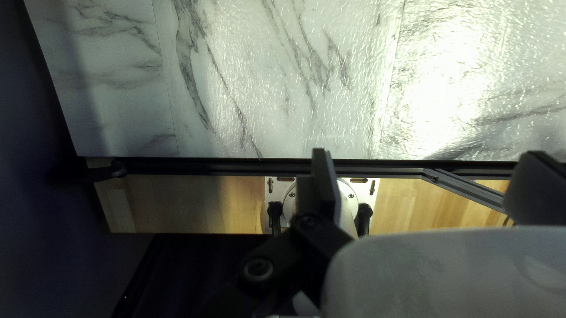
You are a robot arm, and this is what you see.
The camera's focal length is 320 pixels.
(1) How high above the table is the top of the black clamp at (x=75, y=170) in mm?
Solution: It reaches 45 millimeters.
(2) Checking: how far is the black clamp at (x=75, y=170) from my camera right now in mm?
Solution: Close to 478 millimeters.
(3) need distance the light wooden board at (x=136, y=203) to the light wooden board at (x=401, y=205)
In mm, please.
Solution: ~463 millimeters
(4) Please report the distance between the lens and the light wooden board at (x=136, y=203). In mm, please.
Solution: Depth: 550 millimeters.
